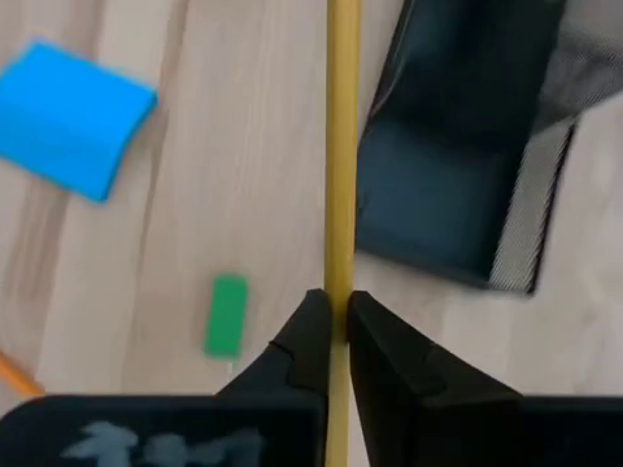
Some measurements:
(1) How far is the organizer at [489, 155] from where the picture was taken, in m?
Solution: 0.283 m.
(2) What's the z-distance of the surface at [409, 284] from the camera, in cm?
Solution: 26.8 cm.
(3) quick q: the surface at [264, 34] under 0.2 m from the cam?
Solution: No.
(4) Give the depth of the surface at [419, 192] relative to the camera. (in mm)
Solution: 273 mm.
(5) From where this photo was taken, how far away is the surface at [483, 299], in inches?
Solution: 10.8 in.
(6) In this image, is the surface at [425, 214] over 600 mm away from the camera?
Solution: No.
